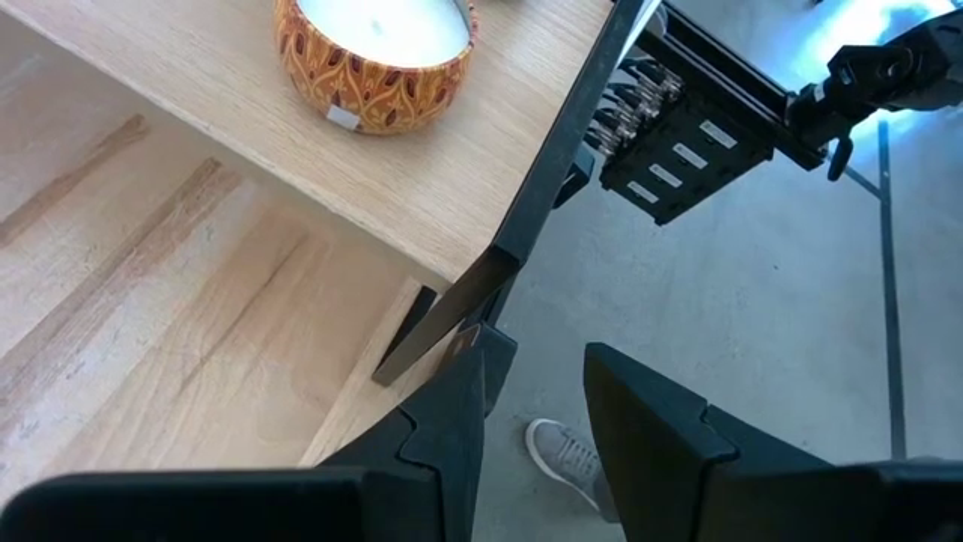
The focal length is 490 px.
Teleop question: on the wrist feed, do I drive up or down to aim at the orange-patterned candle located at [373, 54]?

Shift up.

Robot self-check: advance 0.1 meters in gripper direction; still short of the orange-patterned candle located at [373, 54]? Yes or no?

no

What side-to-side motion aligns the claw with the orange-patterned candle located at [373, 54]? No need to be exact.

0.04 meters to the left.

